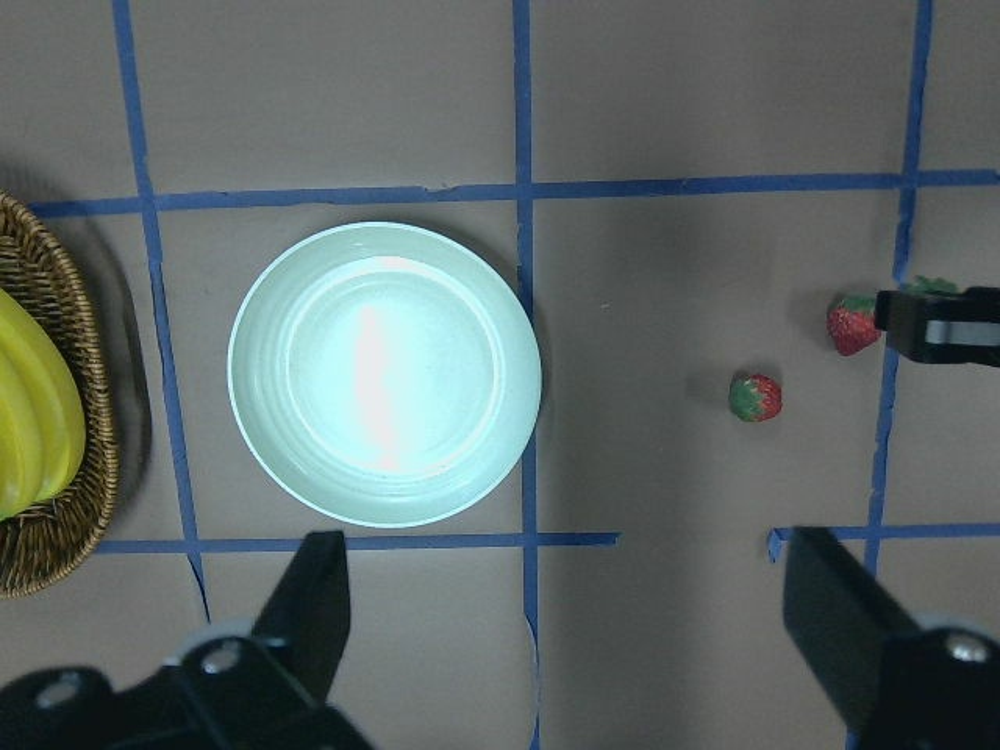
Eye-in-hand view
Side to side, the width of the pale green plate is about 19.5 cm.
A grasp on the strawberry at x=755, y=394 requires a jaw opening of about 3.0 cm.
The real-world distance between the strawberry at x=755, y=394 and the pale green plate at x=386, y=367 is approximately 23.3 cm.
